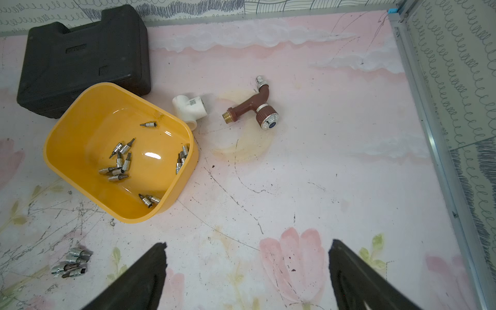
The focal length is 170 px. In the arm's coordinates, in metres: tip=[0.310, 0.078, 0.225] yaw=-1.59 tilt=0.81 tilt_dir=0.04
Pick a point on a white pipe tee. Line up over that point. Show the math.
White pipe tee: pixel (190, 109)
Going straight down, the gripper lands at: (253, 229)
Error right in the image ≈ -0.116 m
Error up in the image ≈ 0.194 m
Image right, in the arm's axes = (cos(yaw), sin(yaw)) = (cos(-1.59), sin(-1.59)) = (-0.019, -1.000)
Image up, in the arm's axes = (-sin(yaw), cos(yaw)) = (1.000, -0.019)
Move = error right × image right + error up × image up = -0.116 × (-0.019, -1.000) + 0.194 × (1.000, -0.019) = (0.196, 0.112) m
New position = tip + move = (0.310, 0.078) + (0.196, 0.112) = (0.506, 0.190) m
Length of the move = √(0.196² + 0.112²) = 0.226 m
Lined up to begin with (within 0.02 m)? 0.226 ≥ 0.02, so no
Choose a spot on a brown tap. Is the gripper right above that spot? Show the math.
Brown tap: pixel (255, 107)
Going straight down, the gripper lands at: (253, 229)
Error right in the image ≈ 0.004 m
Error up in the image ≈ 0.202 m
Image right, in the arm's axes = (cos(yaw), sin(yaw)) = (cos(-1.59), sin(-1.59)) = (-0.019, -1.000)
Image up, in the arm's axes = (-sin(yaw), cos(yaw)) = (1.000, -0.019)
Move = error right × image right + error up × image up = 0.004 × (-0.019, -1.000) + 0.202 × (1.000, -0.019) = (0.202, -0.008) m
New position = tip + move = (0.310, 0.078) + (0.202, -0.008) = (0.512, 0.070) m
Length of the move = √(0.202² + (-0.008)²) = 0.202 m
Lined up (within 0.02 m)? 0.202 ≥ 0.02, so no
